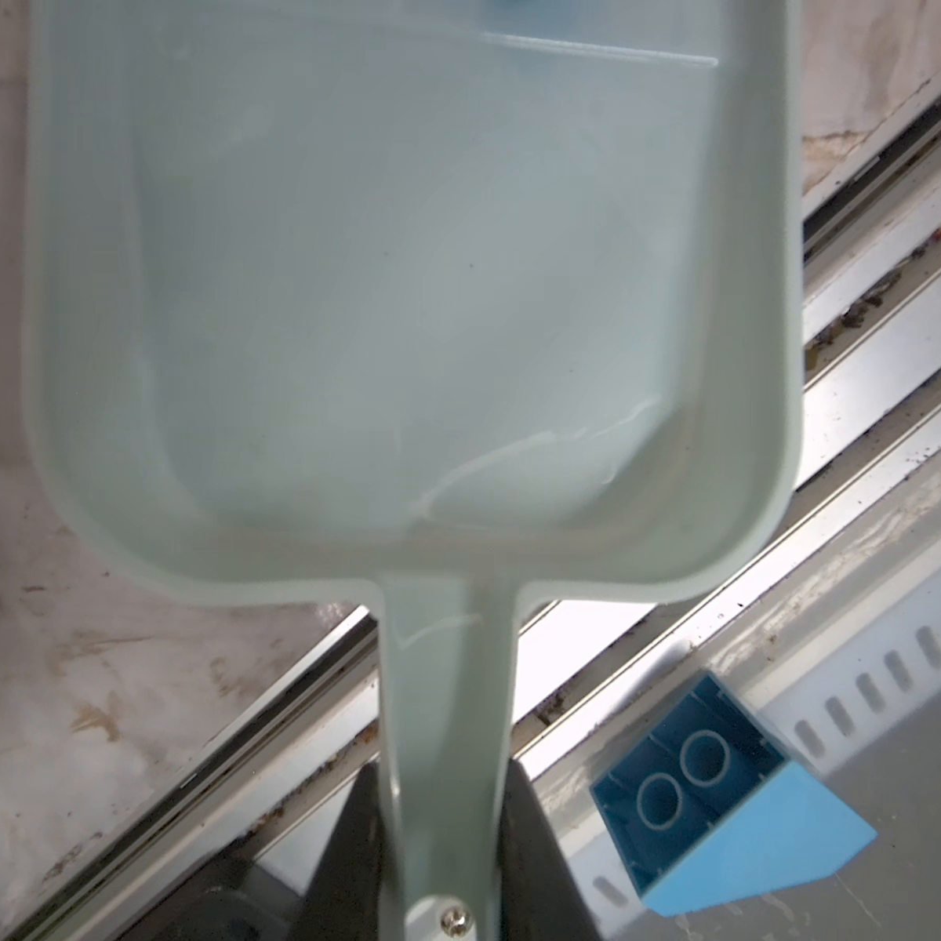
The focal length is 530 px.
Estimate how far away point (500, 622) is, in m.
0.08
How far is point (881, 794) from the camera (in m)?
0.17
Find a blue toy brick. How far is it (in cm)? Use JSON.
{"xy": [723, 821], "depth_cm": 12.1}
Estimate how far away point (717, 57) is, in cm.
10.7
